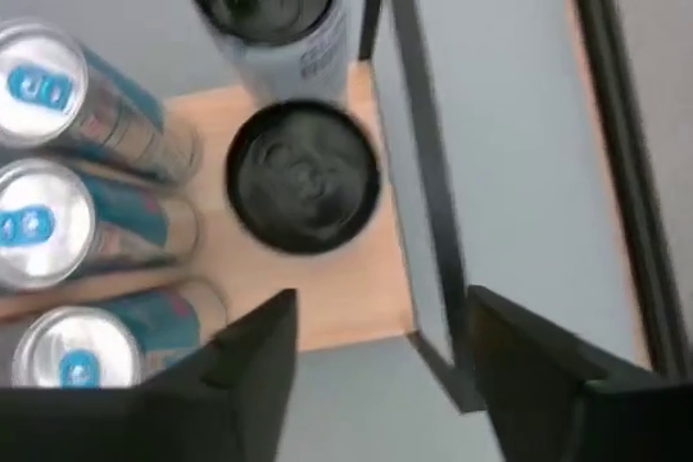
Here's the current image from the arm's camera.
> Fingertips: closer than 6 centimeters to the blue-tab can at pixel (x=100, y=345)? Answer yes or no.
no
